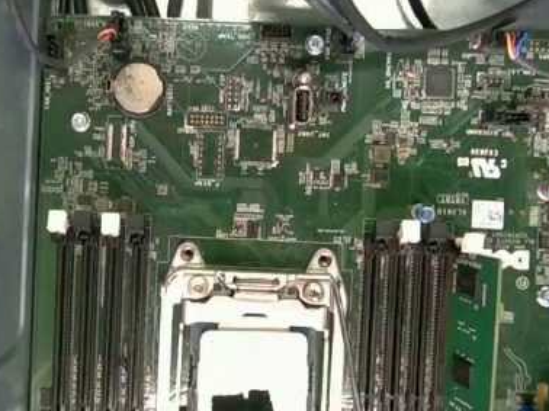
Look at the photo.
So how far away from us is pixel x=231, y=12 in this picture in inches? 9.7
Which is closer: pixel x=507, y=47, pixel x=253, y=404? pixel x=253, y=404
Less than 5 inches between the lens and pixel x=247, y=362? No.
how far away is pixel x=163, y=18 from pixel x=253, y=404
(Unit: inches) 6.1
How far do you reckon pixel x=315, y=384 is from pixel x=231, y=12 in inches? 6.3
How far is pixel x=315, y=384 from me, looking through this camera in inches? 9.4
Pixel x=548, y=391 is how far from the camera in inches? 9.4
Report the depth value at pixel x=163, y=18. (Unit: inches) 9.1
